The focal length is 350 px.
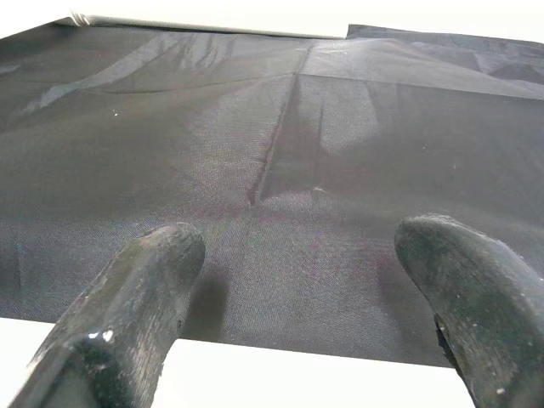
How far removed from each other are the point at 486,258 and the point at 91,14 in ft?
1.80

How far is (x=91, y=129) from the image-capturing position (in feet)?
0.72

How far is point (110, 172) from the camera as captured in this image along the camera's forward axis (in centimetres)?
18.5

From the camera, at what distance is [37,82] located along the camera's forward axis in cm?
28.6

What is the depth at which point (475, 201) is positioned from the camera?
0.17 m

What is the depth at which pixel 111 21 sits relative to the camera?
1.522 feet

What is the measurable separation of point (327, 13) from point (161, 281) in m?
0.52

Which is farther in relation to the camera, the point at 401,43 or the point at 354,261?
the point at 401,43

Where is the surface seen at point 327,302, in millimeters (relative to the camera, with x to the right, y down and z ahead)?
(21, 40, 132)

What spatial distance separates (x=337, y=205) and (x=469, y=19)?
47.3 centimetres

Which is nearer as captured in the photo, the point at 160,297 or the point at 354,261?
the point at 160,297

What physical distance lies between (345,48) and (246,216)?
12.74 inches

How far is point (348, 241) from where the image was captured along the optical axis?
5.99 inches

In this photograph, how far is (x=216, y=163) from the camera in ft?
0.64

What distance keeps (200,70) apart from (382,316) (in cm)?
28.0

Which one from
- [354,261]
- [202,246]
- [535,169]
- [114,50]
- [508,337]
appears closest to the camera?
[508,337]

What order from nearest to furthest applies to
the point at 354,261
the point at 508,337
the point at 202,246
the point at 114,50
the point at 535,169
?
1. the point at 508,337
2. the point at 202,246
3. the point at 354,261
4. the point at 535,169
5. the point at 114,50

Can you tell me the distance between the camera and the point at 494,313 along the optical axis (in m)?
0.07

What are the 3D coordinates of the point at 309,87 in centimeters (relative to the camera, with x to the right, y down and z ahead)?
(3.2, -9.2, 28.8)

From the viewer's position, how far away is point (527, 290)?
0.06 meters

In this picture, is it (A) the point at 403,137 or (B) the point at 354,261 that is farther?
(A) the point at 403,137

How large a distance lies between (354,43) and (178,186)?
34.7 centimetres

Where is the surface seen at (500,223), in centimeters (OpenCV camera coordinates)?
(10.8, 1.2, 16.2)
